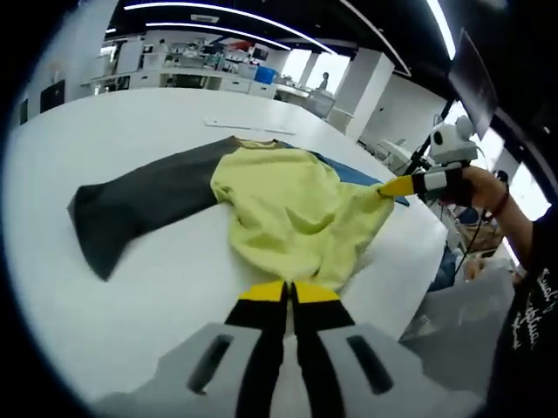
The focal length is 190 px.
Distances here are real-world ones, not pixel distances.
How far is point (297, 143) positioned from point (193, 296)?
0.48m

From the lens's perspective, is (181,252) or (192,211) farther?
(192,211)

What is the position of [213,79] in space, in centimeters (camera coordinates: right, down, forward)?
(-105.5, -178.8, 204.1)

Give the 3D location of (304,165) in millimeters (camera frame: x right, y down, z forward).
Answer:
(38, -82, 377)

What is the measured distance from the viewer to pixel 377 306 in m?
0.19

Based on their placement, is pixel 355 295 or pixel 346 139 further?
pixel 346 139

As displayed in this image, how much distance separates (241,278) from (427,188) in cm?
25.4

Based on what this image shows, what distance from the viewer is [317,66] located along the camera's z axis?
16.442ft

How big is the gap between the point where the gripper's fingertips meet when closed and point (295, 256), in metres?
0.07

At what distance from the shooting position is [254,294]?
0.295 feet

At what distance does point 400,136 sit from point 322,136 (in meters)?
4.73

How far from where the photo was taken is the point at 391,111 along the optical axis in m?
4.12

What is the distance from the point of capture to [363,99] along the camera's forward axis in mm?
3672

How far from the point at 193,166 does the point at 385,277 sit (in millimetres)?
352

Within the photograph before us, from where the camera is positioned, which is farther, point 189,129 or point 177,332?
point 189,129

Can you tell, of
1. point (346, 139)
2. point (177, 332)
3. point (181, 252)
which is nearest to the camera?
point (177, 332)

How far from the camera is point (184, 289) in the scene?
139mm

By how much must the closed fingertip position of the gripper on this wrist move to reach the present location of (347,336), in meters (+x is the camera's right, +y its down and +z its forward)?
(0.026, 0.001, -0.070)

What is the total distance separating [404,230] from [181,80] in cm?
346.7

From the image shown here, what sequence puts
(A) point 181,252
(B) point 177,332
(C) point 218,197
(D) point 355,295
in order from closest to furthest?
(B) point 177,332 < (A) point 181,252 < (D) point 355,295 < (C) point 218,197

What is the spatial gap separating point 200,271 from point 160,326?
7.2cm

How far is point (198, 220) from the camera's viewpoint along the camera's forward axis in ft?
0.67

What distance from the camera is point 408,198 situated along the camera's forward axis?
1.871 feet

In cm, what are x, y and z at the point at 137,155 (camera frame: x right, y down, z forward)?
(-27.0, -8.8, 24.2)

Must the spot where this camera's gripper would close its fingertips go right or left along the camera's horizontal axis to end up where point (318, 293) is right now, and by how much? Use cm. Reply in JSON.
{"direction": "right", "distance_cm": 2.0}

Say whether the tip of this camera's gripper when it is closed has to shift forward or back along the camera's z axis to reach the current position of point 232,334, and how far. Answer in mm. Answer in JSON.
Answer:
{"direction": "back", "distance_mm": 69}

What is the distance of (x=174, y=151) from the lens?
292 mm
